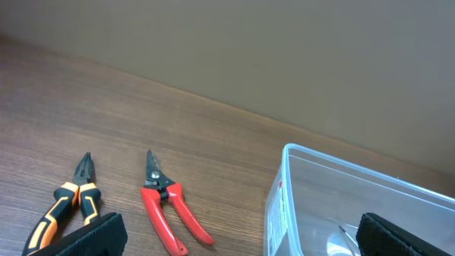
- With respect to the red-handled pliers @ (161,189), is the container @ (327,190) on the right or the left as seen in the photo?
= right
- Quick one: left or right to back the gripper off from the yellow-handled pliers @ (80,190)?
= right
